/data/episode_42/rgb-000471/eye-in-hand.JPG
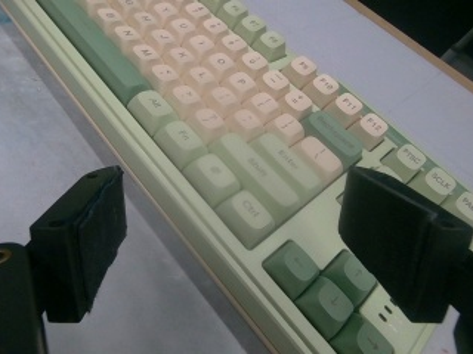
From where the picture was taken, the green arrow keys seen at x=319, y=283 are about 13.2 cm away.
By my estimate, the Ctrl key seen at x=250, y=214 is 13.8 cm from the camera.
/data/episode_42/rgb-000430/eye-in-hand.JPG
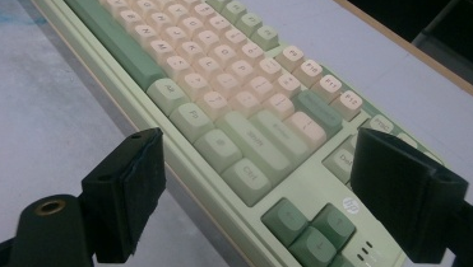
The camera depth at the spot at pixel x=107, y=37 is 18.2 cm.
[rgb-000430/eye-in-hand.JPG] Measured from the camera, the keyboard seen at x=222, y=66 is 19.8 cm away.
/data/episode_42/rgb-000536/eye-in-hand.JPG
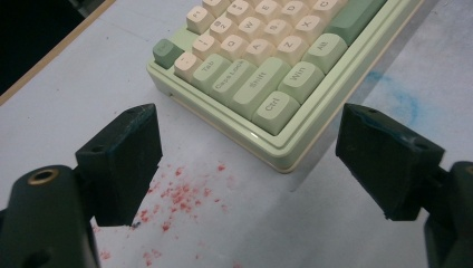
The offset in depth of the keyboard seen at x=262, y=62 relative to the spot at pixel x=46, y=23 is -113.1 cm.
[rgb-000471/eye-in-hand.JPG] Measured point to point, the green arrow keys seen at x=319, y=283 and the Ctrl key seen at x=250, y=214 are 3.9 cm apart.
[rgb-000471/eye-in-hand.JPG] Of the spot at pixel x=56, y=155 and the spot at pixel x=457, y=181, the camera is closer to the spot at pixel x=56, y=155.
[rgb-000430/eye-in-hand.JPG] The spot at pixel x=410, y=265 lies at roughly 17.3 cm from the camera.
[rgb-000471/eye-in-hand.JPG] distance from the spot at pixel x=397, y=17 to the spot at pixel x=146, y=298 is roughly 177.1 cm
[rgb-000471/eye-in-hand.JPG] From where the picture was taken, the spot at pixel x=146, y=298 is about 13.0 cm away.
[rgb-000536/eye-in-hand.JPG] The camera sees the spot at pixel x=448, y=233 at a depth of 6.1 cm.
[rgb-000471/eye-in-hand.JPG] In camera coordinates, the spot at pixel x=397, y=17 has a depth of 152.4 cm.
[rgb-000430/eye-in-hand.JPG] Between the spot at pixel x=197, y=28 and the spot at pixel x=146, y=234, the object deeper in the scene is the spot at pixel x=197, y=28.
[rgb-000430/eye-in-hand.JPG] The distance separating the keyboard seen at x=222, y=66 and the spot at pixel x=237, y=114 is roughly 4.9 cm.
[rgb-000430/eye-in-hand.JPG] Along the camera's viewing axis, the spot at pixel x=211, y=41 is 20.6 cm out.
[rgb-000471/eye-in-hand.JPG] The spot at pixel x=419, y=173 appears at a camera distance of 18.9 cm.
